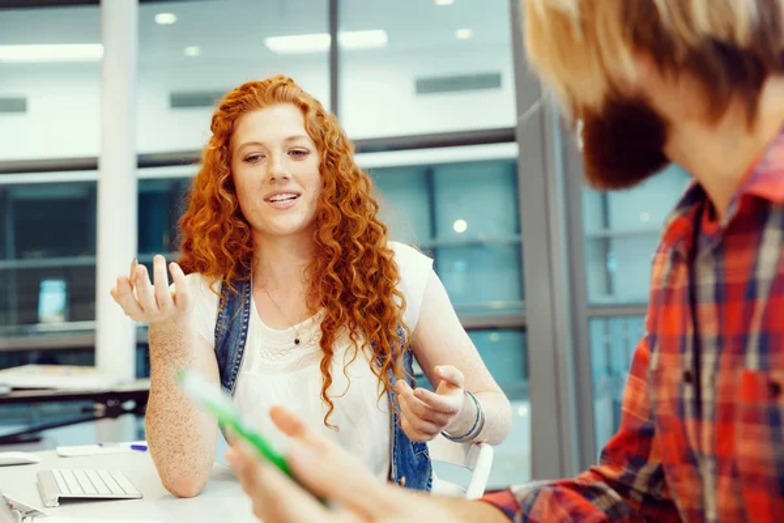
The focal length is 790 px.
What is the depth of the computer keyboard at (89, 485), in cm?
150.2
